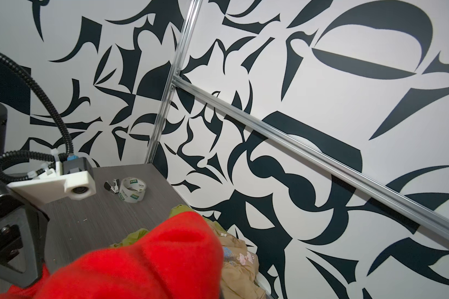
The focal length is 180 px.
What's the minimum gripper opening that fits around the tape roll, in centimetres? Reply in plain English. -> It's about 8.6 centimeters across.
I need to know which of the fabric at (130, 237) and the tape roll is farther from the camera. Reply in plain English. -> The tape roll is more distant.
